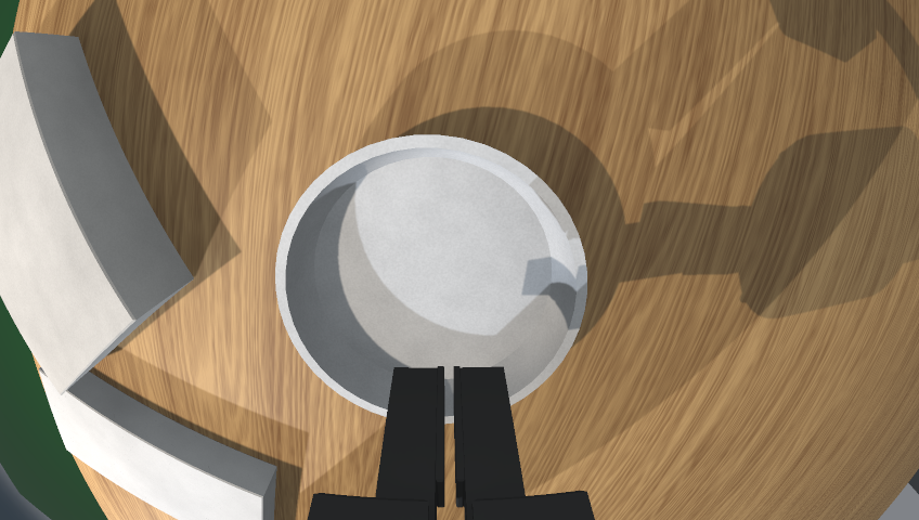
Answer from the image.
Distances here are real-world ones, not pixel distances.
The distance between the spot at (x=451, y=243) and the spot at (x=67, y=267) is 14.7 cm.
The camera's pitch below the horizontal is 71 deg.
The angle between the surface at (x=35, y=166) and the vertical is 90 deg.
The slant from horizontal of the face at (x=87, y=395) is 89 deg.
